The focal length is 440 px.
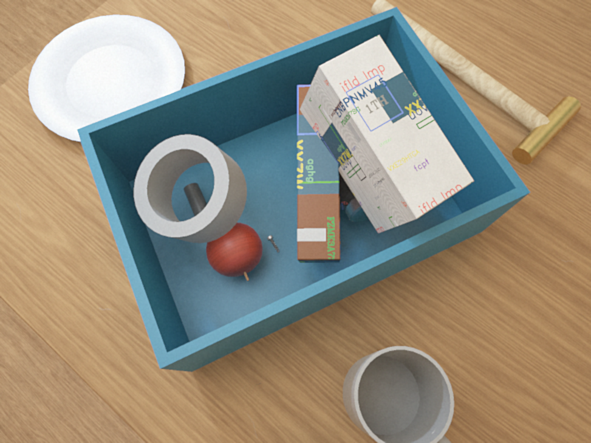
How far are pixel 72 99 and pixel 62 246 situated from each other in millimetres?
212

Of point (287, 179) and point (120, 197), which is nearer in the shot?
point (120, 197)

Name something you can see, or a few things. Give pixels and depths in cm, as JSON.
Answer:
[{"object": "box", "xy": [316, 194], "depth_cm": 45.0}, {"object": "hammer", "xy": [498, 94], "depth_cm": 58.2}]

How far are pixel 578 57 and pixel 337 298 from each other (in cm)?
50.1

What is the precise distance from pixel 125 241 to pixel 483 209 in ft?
1.12

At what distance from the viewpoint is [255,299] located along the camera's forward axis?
510 millimetres

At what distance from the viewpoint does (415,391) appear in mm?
474

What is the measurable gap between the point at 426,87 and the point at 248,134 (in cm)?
23.1

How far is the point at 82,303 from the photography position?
0.51 metres

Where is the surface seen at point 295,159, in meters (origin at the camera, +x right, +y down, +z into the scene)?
(0.000, -0.081, 0.573)

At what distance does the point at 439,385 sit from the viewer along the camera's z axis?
1.316 feet

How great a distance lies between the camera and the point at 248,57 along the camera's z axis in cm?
63.3

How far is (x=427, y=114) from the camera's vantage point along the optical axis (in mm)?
387

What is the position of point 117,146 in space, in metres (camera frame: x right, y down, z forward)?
(-0.199, -0.084, 0.492)

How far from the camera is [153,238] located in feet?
1.76

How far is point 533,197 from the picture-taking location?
0.56 metres

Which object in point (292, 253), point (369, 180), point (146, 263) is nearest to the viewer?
point (369, 180)

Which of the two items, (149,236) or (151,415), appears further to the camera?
(149,236)
